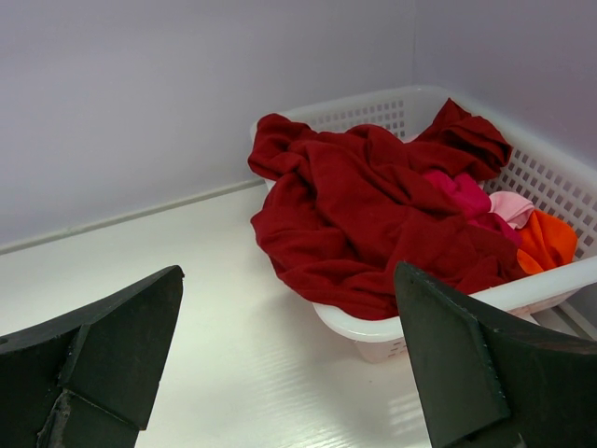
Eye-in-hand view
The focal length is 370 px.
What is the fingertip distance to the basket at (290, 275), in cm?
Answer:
about 9.8 centimetres
